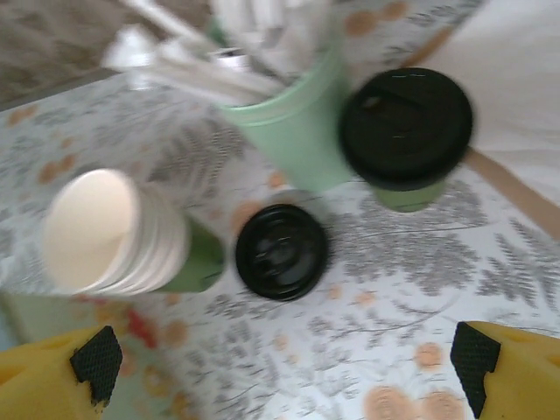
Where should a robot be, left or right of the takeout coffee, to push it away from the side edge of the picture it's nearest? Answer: Right.
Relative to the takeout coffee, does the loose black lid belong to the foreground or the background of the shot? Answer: The background.
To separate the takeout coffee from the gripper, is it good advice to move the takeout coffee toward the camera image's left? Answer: No.
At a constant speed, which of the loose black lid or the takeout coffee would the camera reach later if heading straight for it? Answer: The loose black lid.
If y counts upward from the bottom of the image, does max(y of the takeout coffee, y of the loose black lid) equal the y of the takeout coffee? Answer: Yes.
